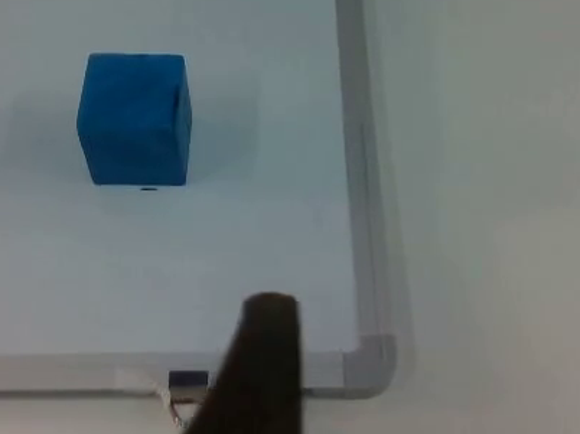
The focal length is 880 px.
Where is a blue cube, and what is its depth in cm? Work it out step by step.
Location: (136, 107)
Edge pixels: (132, 183), (135, 55)
Size in pixels = sqrt((135 - 132)^2 + (183 - 55)^2) = 128 px
Real size: about 6.5 cm
Distance = focal length * real size / size in pixels = 880 * 6.5 / 128 = 44.7 cm
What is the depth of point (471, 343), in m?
0.392
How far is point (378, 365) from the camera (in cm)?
38.3
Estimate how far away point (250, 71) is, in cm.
49.9
